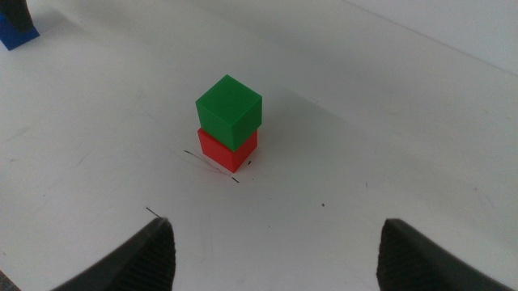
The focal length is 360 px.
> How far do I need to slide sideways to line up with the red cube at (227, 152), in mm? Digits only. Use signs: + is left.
41
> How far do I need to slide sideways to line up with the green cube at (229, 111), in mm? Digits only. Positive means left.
36
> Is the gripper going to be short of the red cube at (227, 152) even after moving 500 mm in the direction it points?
No
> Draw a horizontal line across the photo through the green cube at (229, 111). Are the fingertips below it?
Yes
